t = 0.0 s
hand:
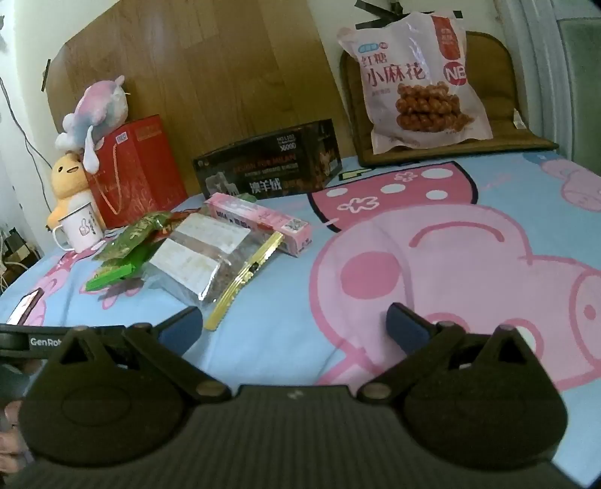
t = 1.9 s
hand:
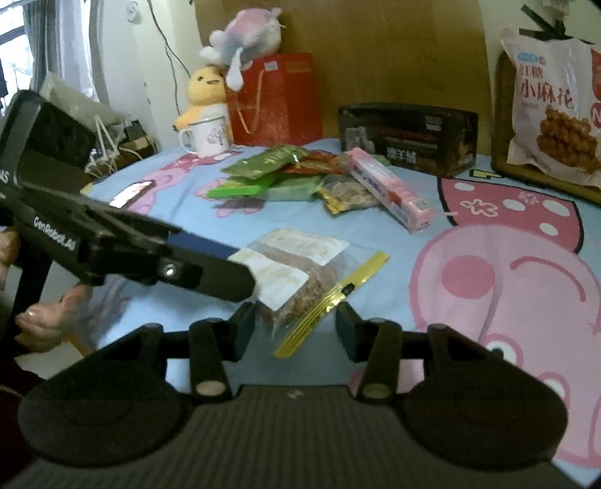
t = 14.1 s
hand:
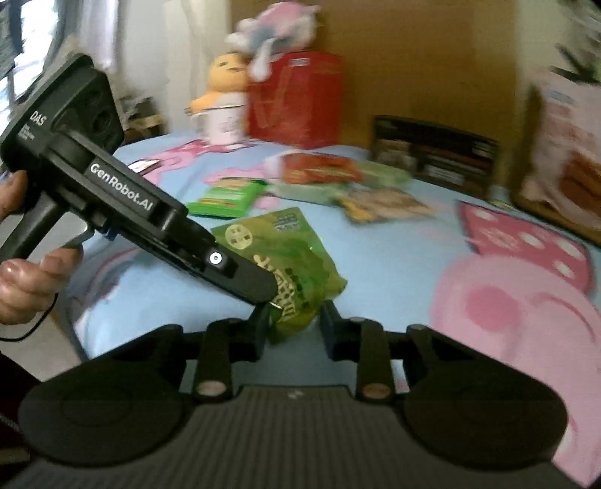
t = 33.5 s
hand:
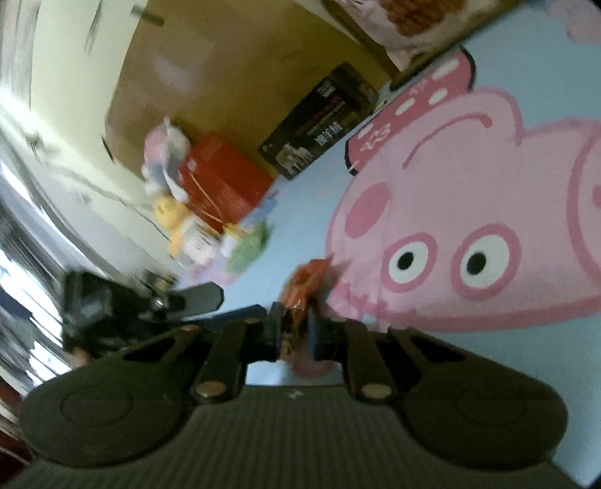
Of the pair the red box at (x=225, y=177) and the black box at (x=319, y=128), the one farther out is the red box.
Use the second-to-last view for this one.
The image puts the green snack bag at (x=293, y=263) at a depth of 15.1 centimetres.
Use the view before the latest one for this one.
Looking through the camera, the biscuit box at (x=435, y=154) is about 34.3 centimetres away.
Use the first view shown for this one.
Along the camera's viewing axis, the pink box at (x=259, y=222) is 23.3 centimetres out.
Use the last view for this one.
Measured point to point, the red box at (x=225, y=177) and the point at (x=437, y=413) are 60.0 centimetres apart.
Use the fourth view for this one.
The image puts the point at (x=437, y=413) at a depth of 4.3 centimetres.
